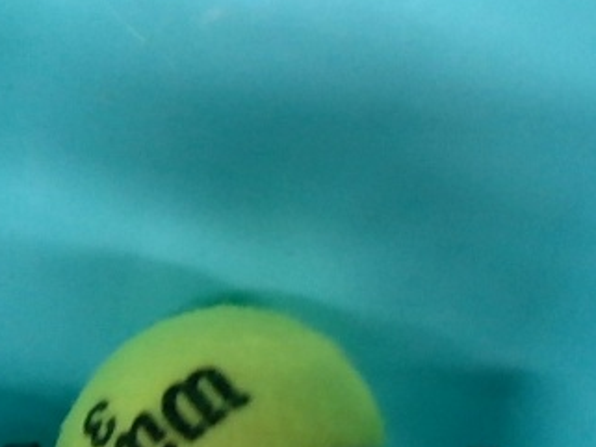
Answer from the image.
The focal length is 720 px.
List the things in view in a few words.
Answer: tennis ball, turquoise surface
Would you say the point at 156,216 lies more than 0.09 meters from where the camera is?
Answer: yep
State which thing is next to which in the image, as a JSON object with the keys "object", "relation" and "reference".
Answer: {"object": "tennis ball", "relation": "next to", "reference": "turquoise surface"}
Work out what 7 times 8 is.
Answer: 7 times 8 is 56.
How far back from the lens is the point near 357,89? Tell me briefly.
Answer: 0.157 meters or so.
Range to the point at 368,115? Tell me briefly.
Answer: Close to 0.159 meters.
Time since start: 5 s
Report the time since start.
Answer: The time since start is 5 s.
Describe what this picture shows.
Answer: A fuzzy yellow-green ball with black lettering is partly visible at the bottom of the view, against a smooth turquoise surface.
